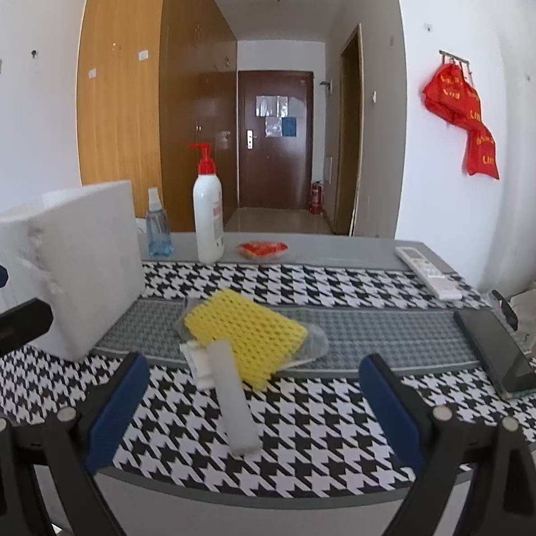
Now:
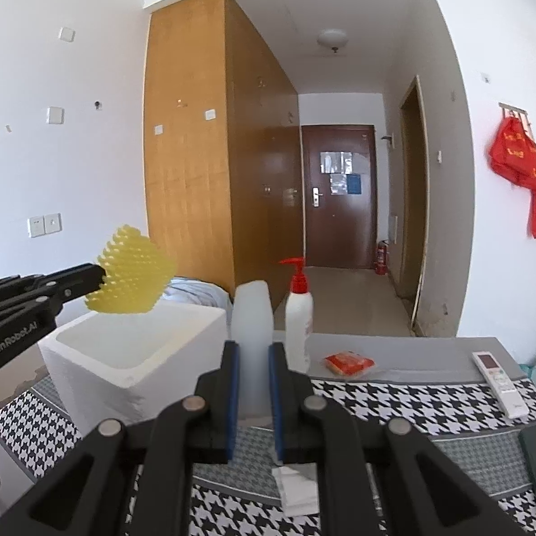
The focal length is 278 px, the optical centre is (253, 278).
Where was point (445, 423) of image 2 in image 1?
[367, 298]
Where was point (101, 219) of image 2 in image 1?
[34, 164]
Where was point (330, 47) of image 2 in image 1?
out of view
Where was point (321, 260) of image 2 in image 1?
[255, 200]
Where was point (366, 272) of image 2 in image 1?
[300, 213]
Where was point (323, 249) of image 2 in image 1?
[257, 191]
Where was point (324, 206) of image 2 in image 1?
[259, 148]
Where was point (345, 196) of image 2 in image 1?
[280, 138]
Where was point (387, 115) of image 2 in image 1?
[328, 62]
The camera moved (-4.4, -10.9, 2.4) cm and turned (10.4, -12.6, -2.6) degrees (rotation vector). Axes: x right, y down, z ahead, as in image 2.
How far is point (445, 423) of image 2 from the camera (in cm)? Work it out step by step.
In image 1: (367, 298)
Lens distortion: too large to triangulate
Depth ≈ 28.4 cm
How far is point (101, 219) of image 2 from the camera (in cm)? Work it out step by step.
In image 1: (34, 164)
Lens distortion: too large to triangulate
Depth ≈ 130.6 cm
